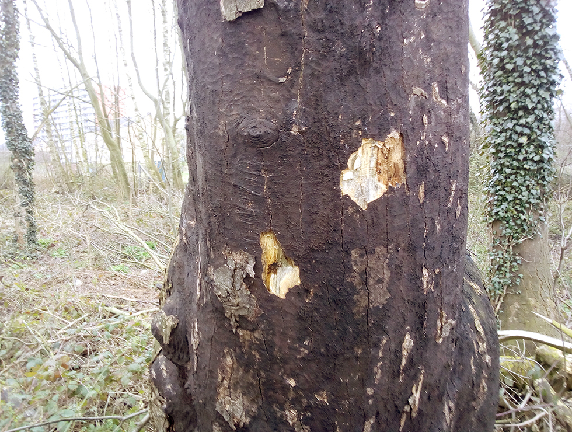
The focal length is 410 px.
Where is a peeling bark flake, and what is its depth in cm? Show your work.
Pixel: (235, 286)
Edge pixels: (234, 251), (236, 330)
Apparent span = √((236 - 234)² + (330 - 251)²) = 79 px
Physical span ≈ 13.0 cm
Distance from the camera = focal length × physical span / apparent span = 410 × 13.0 / 79 = 67.5 cm
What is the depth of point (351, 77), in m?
0.606
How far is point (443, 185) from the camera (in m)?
0.672
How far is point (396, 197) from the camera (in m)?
0.636
